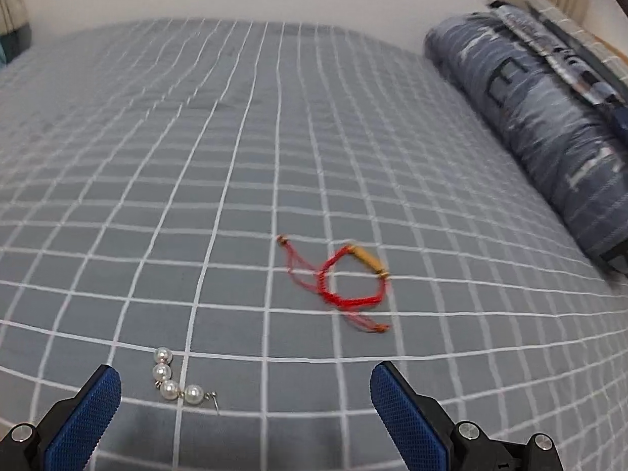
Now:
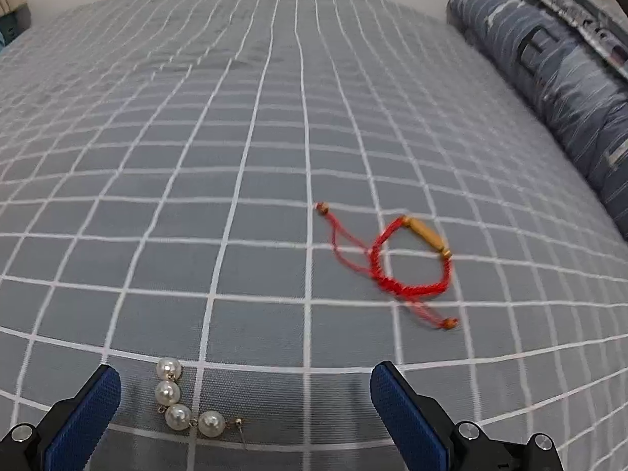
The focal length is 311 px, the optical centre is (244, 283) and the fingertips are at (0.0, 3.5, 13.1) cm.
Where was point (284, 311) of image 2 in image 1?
[249, 316]
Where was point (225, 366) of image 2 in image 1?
[204, 354]
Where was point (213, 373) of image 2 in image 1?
[195, 360]
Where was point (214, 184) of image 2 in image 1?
[198, 217]
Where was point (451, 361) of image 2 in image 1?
[382, 357]
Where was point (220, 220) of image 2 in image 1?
[202, 247]
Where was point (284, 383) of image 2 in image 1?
[248, 367]
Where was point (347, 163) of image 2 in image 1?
[307, 201]
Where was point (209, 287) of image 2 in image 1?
[193, 298]
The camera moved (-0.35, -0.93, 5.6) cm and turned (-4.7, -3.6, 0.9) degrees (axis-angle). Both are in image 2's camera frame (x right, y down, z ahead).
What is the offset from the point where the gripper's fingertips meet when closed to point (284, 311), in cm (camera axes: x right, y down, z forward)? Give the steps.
In image 1: (249, 316)
Lens distortion: small
Corrected for the turn = (249, 316) rotated by (4.7, 3.6, -0.9) degrees = (269, 290)
Disparity in y = 290 - 311 = -21 px
Pixels from centre = 290 - 283 = 7 px
Depth = (focal length × move down - pixels from centre × move ahead) / disparity = (311 × (-0.93) - 7 × 5.6) / (-21) = (-289.23 - 39.2) / (-21) = -328.43 / (-21) = 15.6 cm
Right of the camera = (x - centre x) × depth / focal length = (284 - 244) × 15.6 / 311 = 2.0 cm
Down from the camera = (y - centre y) × depth / focal length = (311 - 283) × 15.6 / 311 = 1.4 cm
Offset = (right, down, depth) - fingertips = (2.0, 1.4, 15.6) - (0.0, 3.5, 13.1) = (2.0, -2.1, 2.5) cm
Between the fingers? no
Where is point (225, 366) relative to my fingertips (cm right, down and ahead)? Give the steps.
In image 1: (204, 354)
Lens distortion: small
Corrected for the turn = (204, 354) rotated by (4.7, 3.6, -0.9) degrees = (225, 328)
Disparity in y = 328 - 366 = -38 px
Pixels from centre = 328 - 283 = 45 px
Depth = (focal length × move down - pixels from centre × move ahead) / disparity = (311 × (-0.93) - 45 × 5.6) / (-38) = (-289.23 - 252) / (-38) = -541.23 / (-38) = 14.2 cm
Right of the camera = (x - centre x) × depth / focal length = (225 - 244) × 14.2 / 311 = -0.9 cm
Down from the camera = (y - centre y) × depth / focal length = (366 - 283) × 14.2 / 311 = 3.8 cm
Offset = (right, down, depth) - fingertips = (-0.9, 3.8, 14.2) - (0.0, 3.5, 13.1) = (-0.9, 0.3, 1.1) cm
Between the fingers? maybe
